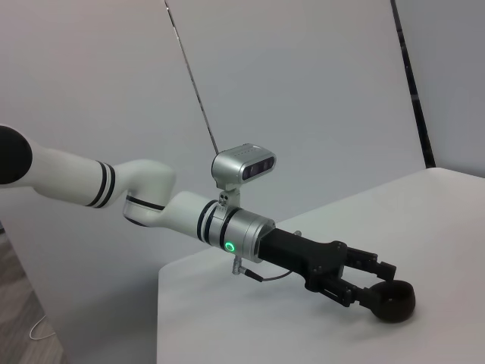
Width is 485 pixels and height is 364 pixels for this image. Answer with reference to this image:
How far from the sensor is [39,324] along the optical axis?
2.110m

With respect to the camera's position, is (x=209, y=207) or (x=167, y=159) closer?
(x=209, y=207)

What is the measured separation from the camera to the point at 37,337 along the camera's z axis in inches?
78.10

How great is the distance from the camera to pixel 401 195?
0.866m

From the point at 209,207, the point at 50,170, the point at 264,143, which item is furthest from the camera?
the point at 264,143

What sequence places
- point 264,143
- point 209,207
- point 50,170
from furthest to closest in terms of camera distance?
1. point 264,143
2. point 209,207
3. point 50,170

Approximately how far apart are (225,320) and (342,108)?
485mm

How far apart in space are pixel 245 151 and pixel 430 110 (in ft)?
1.639

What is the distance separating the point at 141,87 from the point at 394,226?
489mm

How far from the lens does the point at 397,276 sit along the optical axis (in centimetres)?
58.9

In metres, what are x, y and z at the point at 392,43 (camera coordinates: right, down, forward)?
(0.280, -0.269, 0.892)

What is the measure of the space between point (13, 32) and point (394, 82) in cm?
68.8

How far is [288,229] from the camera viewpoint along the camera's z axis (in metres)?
0.868

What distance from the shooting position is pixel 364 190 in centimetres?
94.8

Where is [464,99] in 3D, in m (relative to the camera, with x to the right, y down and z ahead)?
(0.378, -0.145, 0.809)

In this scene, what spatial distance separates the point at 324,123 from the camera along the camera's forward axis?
2.944 ft

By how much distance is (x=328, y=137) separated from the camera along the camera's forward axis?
2.969 ft

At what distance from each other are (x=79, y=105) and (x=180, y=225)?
1.085 feet

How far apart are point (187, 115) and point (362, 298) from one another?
0.477 m

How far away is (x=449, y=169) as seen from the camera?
0.931 meters

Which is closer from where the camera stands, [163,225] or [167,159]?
[163,225]

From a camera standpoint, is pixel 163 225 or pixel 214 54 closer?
pixel 163 225

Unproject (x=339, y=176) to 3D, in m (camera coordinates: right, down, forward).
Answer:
(0.185, -0.012, 0.929)
